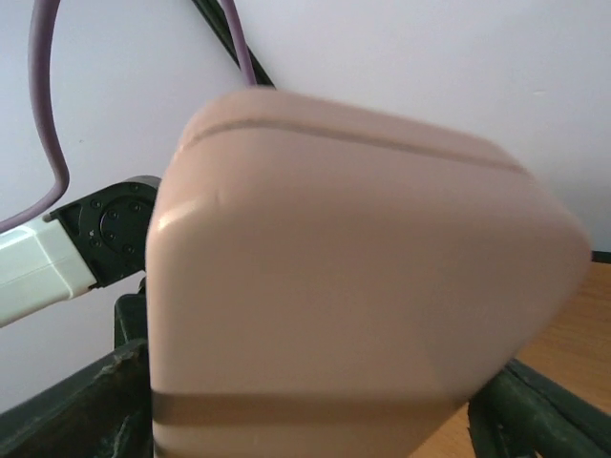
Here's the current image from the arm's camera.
What's the distance to pixel (431, 413) from the camera position?
0.085 meters
What's farther from the viewpoint: pixel (50, 297) or pixel (405, 418)?
pixel (50, 297)
If I drew a straight line from pixel (521, 335) to pixel (431, 413), how long would it be?
0.030 meters
